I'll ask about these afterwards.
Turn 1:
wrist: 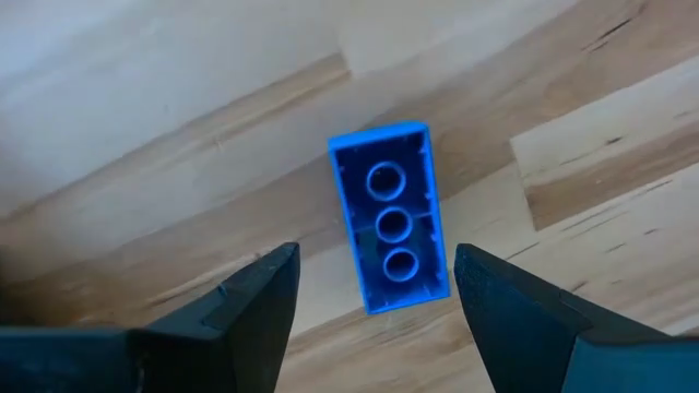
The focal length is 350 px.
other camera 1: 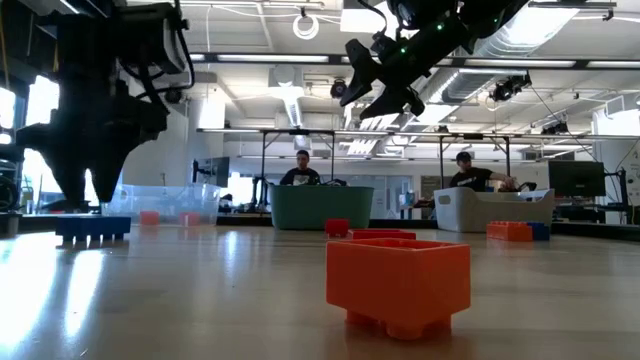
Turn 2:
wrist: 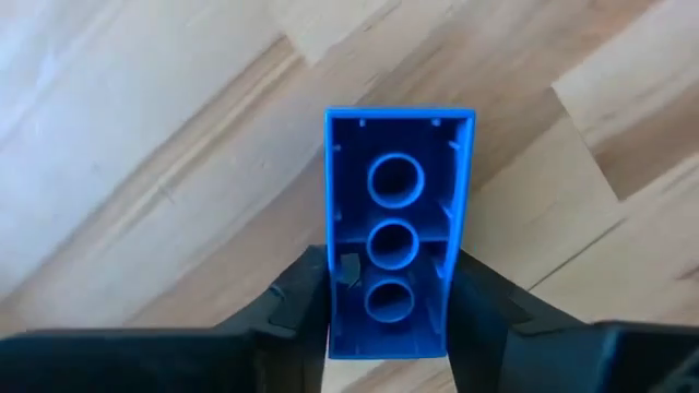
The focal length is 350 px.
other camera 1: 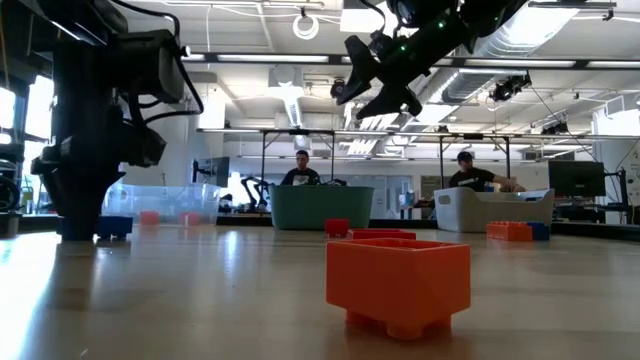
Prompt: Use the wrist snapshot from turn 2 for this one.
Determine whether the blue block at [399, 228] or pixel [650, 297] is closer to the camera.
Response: The closer one is the blue block at [399, 228].

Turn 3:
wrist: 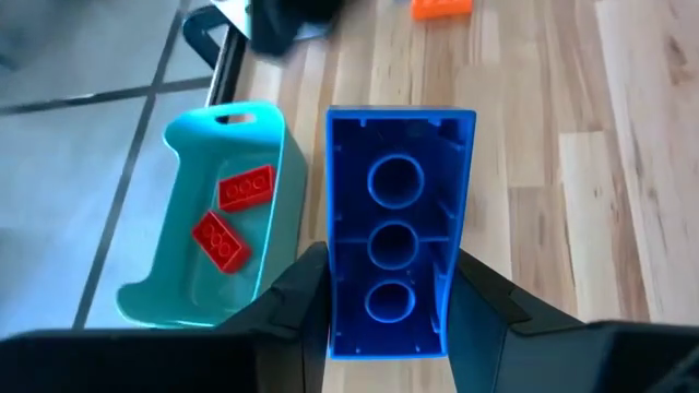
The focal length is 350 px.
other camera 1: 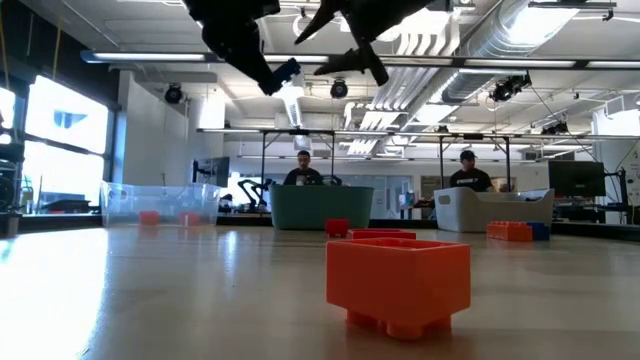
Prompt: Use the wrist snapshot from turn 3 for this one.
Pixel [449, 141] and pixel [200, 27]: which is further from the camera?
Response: Pixel [200, 27] is deeper.

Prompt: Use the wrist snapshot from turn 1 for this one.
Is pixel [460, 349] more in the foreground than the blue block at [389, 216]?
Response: No.

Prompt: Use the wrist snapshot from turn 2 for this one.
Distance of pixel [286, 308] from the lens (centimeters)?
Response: Somewhere near 6.6cm.

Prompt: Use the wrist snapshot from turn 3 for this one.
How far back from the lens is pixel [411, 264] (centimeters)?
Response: Approximately 9.1cm.

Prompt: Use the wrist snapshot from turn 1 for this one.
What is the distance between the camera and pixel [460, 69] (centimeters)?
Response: Pixel [460, 69] sits about 12.3cm away.

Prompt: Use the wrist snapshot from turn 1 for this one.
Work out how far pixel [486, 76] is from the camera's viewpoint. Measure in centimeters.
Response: 12.5cm from the camera.

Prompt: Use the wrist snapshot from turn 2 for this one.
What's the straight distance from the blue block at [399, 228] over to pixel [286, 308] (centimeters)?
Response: roughly 3.3cm

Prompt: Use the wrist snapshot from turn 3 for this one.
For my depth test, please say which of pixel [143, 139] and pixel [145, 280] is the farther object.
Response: Pixel [143, 139] is the farther one.

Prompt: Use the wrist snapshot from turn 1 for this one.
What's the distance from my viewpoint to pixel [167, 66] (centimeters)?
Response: About 11.3cm from the camera.

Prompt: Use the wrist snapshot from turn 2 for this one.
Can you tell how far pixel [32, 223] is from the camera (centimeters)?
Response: It's 9.4cm away.

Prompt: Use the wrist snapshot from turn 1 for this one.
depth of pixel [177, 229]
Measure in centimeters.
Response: Approximately 12.9cm.

